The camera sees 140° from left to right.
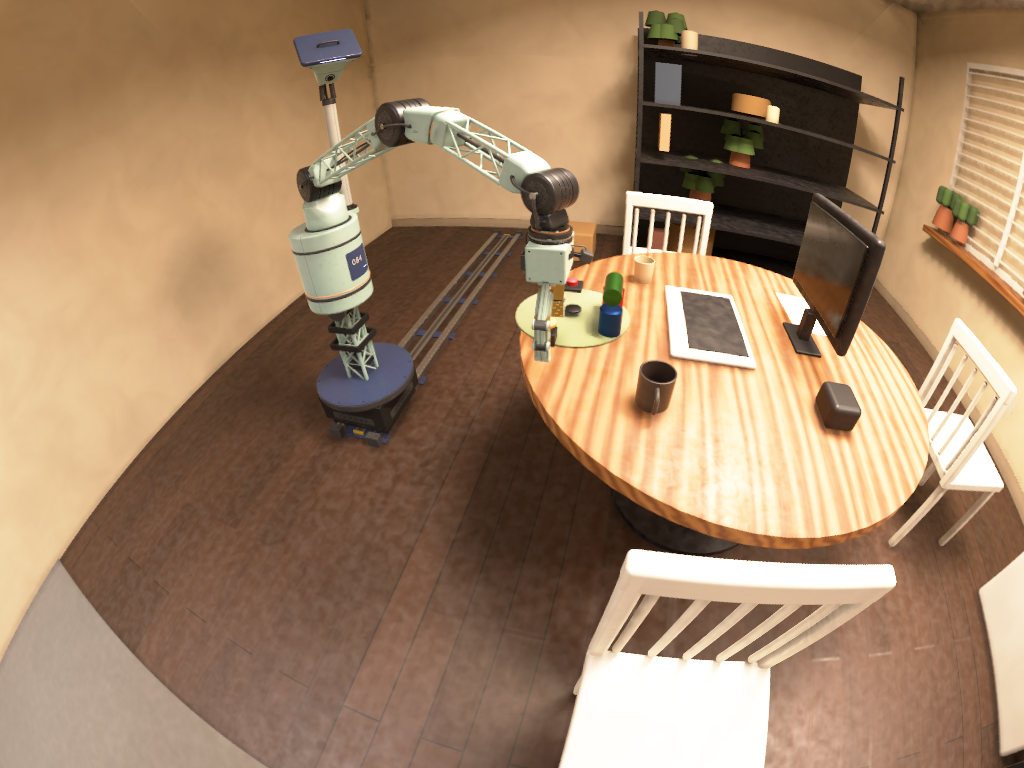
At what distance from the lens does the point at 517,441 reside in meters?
1.899

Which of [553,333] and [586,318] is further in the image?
[586,318]

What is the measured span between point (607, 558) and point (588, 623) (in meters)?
0.266

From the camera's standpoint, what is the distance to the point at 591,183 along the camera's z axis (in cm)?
368.1

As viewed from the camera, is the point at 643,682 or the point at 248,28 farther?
the point at 248,28

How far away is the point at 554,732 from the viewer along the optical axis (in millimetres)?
950

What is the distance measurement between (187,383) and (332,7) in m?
3.507

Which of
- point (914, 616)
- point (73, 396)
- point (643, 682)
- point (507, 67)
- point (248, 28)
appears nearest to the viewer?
point (643, 682)

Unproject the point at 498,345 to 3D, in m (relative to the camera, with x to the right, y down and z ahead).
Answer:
(-0.081, -0.230, 2.497)

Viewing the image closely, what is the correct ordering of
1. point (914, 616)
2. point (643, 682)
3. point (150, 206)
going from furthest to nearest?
point (150, 206) > point (914, 616) > point (643, 682)

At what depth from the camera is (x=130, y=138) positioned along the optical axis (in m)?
1.383

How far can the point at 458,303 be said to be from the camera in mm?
2926

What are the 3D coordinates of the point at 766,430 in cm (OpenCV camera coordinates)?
(61.2, 11.2, 87.5)

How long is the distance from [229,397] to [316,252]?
148.3 cm

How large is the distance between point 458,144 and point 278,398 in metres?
1.970

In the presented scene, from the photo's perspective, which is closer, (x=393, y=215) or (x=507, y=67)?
(x=507, y=67)

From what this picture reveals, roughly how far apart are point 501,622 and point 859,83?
4.635 meters

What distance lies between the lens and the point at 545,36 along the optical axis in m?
2.840

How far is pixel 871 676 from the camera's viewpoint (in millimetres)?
845

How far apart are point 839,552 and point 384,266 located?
3845 millimetres

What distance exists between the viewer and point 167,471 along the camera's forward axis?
1.764m

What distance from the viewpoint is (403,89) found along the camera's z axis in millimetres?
3437

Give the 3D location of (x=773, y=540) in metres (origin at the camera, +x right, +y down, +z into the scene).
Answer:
(0.517, 0.309, 0.676)
